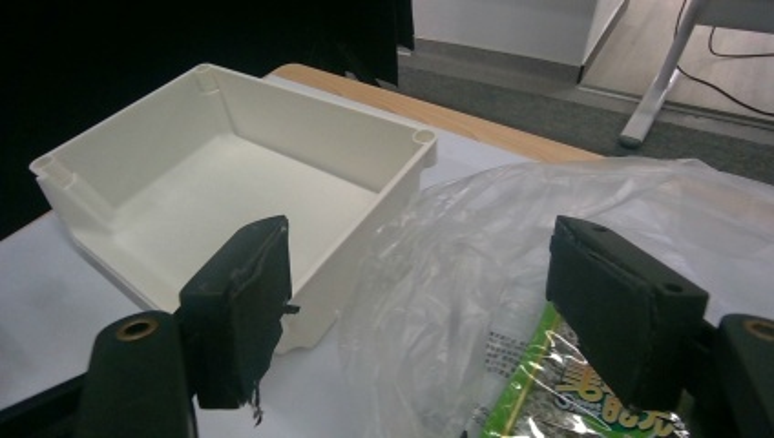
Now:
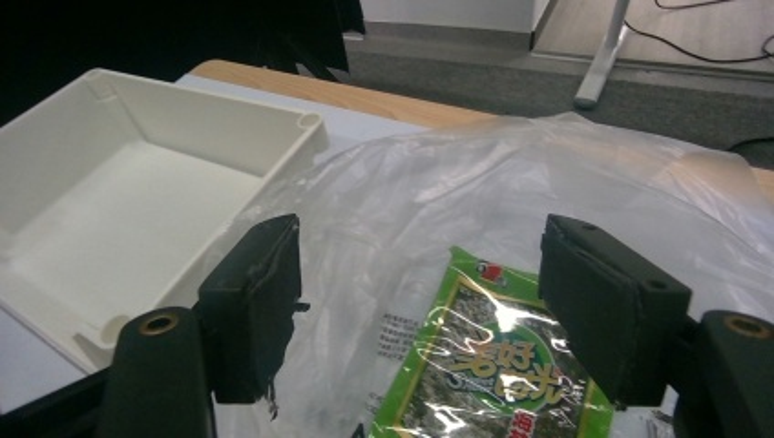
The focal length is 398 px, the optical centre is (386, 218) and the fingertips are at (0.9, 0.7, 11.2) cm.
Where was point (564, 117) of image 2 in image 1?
[688, 163]
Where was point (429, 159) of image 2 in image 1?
[564, 189]
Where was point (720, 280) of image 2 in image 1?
out of view
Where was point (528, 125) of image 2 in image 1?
[660, 166]
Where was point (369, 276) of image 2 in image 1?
[480, 291]
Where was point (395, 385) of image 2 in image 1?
[503, 399]
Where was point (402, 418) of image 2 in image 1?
[512, 430]
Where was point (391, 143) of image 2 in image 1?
[528, 169]
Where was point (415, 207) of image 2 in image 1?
[545, 231]
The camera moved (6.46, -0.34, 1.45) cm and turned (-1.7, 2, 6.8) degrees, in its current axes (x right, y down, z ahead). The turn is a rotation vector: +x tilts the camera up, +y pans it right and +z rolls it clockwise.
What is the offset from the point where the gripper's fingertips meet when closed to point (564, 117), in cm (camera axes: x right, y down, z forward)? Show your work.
Same point in image 1: (688, 163)
Lens distortion: small
Without the rotation = (688, 163) rotated by (1.7, -2, -6.8) degrees = (659, 119)
Parallax in x = 659 - 564 = 95 px
Pixels from centre = 659 - 386 = 273 px
Depth = (focal length * move right - pixels from centre * move ahead) / parallax = (398 * 6.46 - 273 * 1.45) / 95 = (2571.08 - 395.85) / 95 = 2175.23 / 95 = 22.9 cm
Right of the camera = (x - centre x) * depth / focal length = (564 - 386) * 22.9 / 398 = 10.2 cm
Down from the camera = (y - centre y) * depth / focal length = (117 - 218) * 22.9 / 398 = -5.8 cm
From the fingertips = (right, down, depth) - fingertips = (10.2, -5.8, 22.9) - (0.9, 0.7, 11.2) = (9.3, -6.5, 11.7) cm
Between the fingers? no
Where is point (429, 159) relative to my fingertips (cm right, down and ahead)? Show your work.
Same point in image 1: (564, 189)
Lens distortion: small
Without the rotation = (564, 189) rotated by (1.7, -2, -6.8) degrees = (543, 158)
Parallax in x = 543 - 429 = 114 px
Pixels from centre = 543 - 386 = 157 px
Depth = (focal length * move right - pixels from centre * move ahead) / parallax = (398 * 6.46 - 157 * 1.45) / 114 = (2571.08 - 227.65) / 114 = 2343.43 / 114 = 20.6 cm
Right of the camera = (x - centre x) * depth / focal length = (429 - 386) * 20.6 / 398 = 2.2 cm
Down from the camera = (y - centre y) * depth / focal length = (159 - 218) * 20.6 / 398 = -3.1 cm
From the fingertips = (right, down, depth) - fingertips = (2.2, -3.1, 20.6) - (0.9, 0.7, 11.2) = (1.3, -3.8, 9.4) cm
Between the fingers? no
